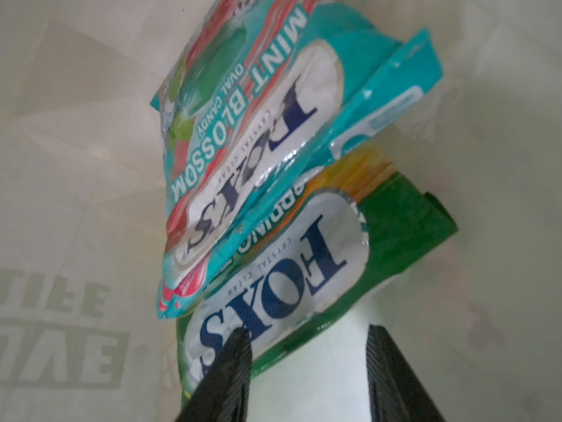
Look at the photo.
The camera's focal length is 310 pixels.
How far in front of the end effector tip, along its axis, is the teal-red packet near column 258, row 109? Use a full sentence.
The forward offset of the teal-red packet near column 258, row 109 from the gripper's fingertips along the gripper's axis is 4.4 centimetres.

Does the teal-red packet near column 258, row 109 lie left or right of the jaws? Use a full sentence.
In this image, the teal-red packet near column 258, row 109 sits on the gripper's left.

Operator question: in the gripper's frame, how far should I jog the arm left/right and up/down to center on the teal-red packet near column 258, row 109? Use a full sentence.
Aligning the claw with the teal-red packet near column 258, row 109 in the gripper frame takes 1.5 centimetres to the left and 5.5 centimetres up.

